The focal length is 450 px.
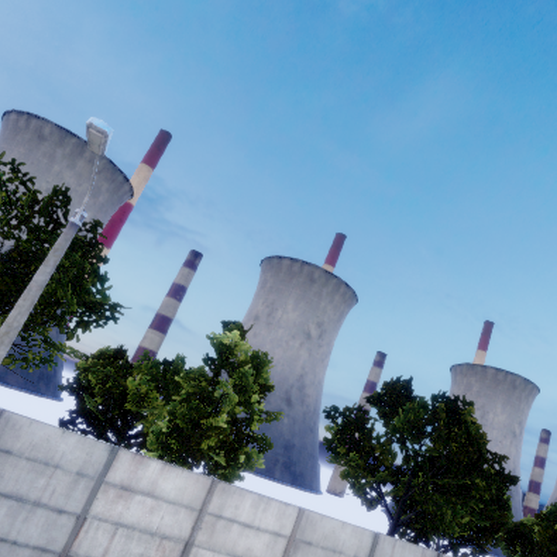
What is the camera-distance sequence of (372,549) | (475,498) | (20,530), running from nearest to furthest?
(20,530) → (372,549) → (475,498)

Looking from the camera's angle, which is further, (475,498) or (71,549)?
(475,498)

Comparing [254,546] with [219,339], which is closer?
[254,546]

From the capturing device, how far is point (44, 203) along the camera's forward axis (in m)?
15.6

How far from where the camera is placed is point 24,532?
38.2 ft

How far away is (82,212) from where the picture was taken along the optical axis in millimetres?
12666

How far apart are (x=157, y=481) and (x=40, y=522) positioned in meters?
2.81

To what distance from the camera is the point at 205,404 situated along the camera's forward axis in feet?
51.7

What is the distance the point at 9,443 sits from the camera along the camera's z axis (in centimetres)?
1208

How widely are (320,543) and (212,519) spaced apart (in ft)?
11.7

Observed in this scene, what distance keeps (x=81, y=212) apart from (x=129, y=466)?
685 centimetres

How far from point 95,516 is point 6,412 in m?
3.50

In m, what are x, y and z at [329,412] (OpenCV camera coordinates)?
(2.24, 5.80, 18.53)

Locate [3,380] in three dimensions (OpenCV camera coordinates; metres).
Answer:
(-41.71, 16.57, 75.67)

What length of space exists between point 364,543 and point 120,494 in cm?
775

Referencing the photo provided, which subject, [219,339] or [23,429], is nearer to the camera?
[23,429]

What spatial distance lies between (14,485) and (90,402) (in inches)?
203

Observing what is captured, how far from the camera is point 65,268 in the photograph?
56.9 ft

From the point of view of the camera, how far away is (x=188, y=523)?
1262 cm

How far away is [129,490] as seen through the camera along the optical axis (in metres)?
12.5

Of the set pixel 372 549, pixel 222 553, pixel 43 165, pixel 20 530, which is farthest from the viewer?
pixel 43 165

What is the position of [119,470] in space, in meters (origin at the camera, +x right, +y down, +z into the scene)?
(-4.24, 5.33, 12.54)

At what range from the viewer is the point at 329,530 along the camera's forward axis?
1359cm
